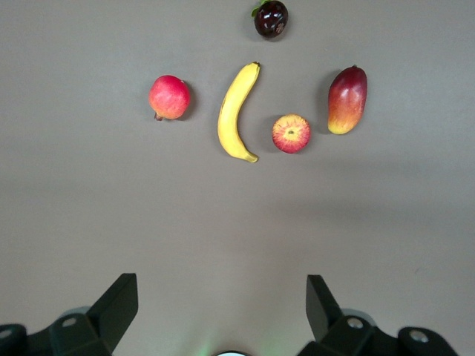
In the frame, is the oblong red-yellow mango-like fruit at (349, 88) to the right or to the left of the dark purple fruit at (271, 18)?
right
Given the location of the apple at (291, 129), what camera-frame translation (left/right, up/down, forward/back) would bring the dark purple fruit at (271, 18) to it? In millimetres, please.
right by 38mm, down by 193mm, forward by 17mm
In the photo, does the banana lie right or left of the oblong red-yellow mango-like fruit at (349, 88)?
left
